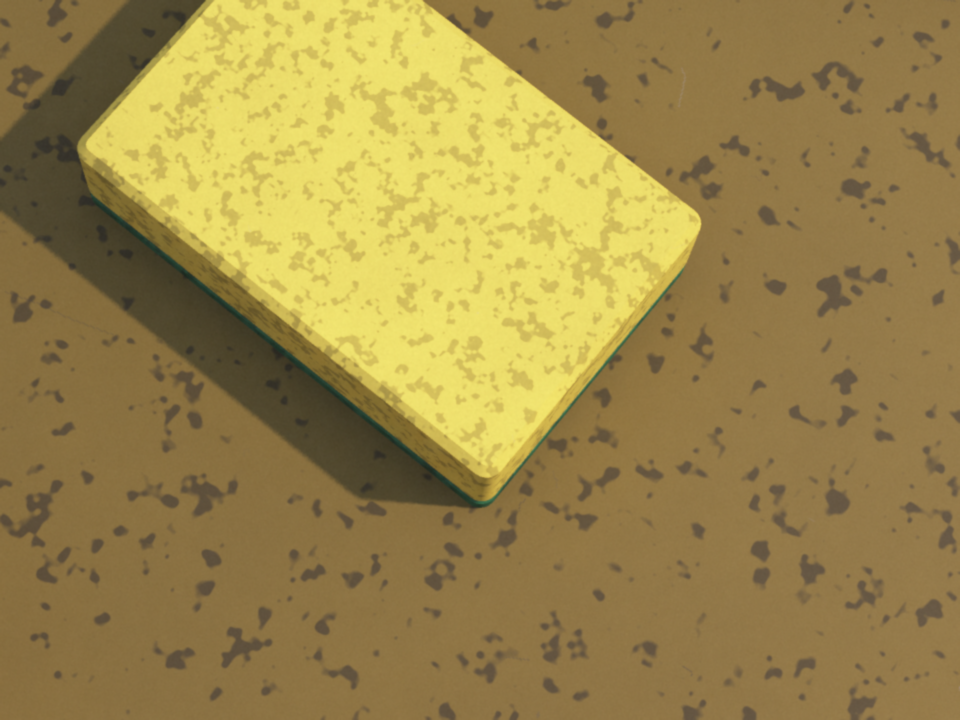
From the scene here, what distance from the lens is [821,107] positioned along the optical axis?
599 mm

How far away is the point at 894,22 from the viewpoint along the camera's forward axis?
60.5 cm

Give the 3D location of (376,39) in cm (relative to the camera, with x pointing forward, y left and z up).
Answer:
(56.3, 2.2, 6.7)

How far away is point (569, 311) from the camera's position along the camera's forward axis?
1.804ft

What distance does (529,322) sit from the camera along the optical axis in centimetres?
54.9

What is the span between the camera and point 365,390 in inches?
21.64

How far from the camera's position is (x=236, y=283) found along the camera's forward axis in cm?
55.1

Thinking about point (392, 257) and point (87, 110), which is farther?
point (87, 110)

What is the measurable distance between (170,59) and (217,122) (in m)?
0.017

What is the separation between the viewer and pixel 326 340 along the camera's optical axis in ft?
1.792

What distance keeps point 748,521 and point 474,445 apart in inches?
2.72

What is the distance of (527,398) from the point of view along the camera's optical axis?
1.788 ft

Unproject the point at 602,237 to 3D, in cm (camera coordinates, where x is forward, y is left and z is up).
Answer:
(55.4, -2.5, 2.5)

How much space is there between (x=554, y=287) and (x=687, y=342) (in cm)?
4.6

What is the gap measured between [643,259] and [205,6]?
0.106 metres

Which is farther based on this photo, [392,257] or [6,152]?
[6,152]
